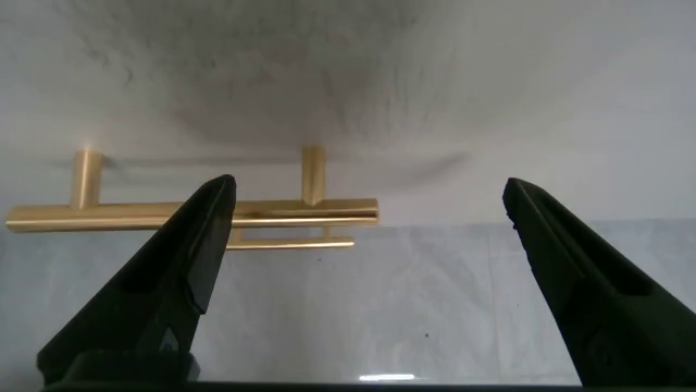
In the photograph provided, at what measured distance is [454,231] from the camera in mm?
584

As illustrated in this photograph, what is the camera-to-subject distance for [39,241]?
0.546 meters

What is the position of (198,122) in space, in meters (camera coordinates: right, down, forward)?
(-0.061, -0.030, 0.147)

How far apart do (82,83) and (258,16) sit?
0.069 m

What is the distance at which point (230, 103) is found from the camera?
13.4 cm

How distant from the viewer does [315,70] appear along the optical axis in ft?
0.383

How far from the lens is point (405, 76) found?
12.3cm

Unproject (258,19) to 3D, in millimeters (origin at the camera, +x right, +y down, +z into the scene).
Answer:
(-23, -46, 93)

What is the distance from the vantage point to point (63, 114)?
0.443ft

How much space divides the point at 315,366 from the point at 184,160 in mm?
457

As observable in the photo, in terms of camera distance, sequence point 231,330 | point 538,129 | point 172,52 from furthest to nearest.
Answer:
point 231,330 → point 538,129 → point 172,52

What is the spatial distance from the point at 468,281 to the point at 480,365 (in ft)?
0.436

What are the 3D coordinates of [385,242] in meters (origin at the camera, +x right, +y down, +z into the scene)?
(0.063, 0.076, 0.574)

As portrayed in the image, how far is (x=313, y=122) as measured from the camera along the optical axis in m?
0.153

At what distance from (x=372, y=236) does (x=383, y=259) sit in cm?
4.0

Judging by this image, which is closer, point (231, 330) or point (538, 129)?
point (538, 129)

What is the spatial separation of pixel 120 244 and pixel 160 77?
0.532 metres

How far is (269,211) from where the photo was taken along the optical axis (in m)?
0.163

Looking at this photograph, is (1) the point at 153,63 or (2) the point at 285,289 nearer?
(1) the point at 153,63

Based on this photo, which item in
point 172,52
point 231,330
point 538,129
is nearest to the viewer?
point 172,52

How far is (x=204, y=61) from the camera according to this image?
0.357 feet

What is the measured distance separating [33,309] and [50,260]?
73 mm

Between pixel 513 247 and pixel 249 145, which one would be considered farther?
pixel 513 247
